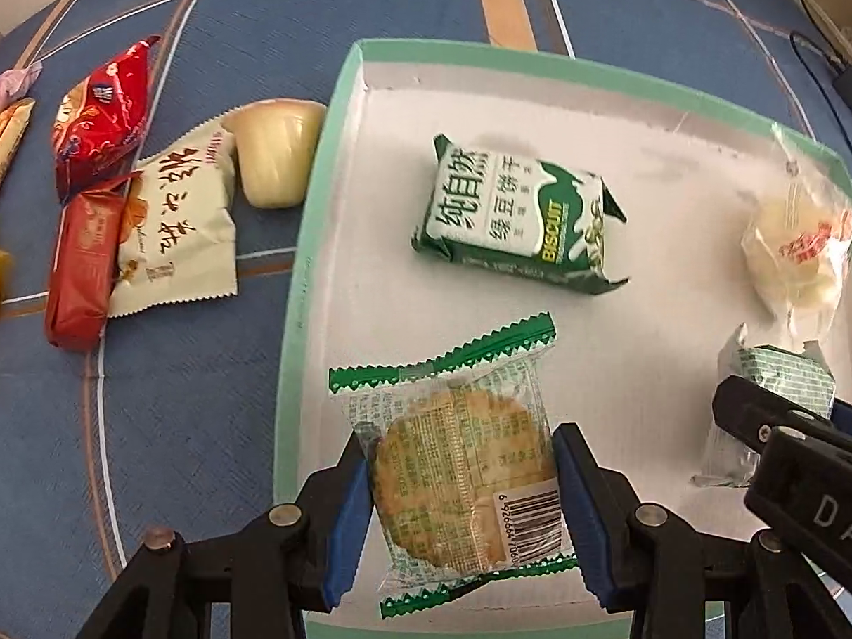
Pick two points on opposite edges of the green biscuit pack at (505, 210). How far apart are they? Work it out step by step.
Actual size ≈ 6.1 cm
Edge pixels: (431, 194), (605, 233)
Size in pixels = sqrt((605 - 431)^2 + (233 - 194)^2) = 178 px
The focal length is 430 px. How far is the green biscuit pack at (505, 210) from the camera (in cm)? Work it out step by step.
Depth = focal length * actual size / size in pixels = 430 * 6.1 / 178 = 14.7 cm
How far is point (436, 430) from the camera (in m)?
0.10
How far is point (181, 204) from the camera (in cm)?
14.2
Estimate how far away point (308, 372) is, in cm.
14.1
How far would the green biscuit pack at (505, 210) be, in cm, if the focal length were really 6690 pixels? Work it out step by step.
Depth = focal length * actual size / size in pixels = 6690 * 6.1 / 178 = 229.3 cm
